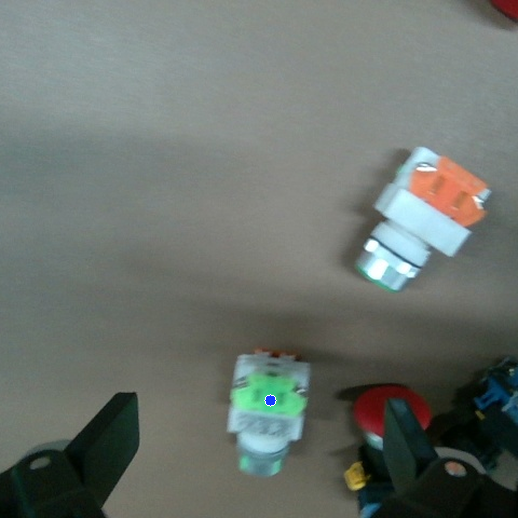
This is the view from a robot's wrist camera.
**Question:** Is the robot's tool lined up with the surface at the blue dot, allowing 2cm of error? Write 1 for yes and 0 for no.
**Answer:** 1

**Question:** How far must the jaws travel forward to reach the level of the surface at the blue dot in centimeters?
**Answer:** Roughly 4.1cm ahead of the tips.

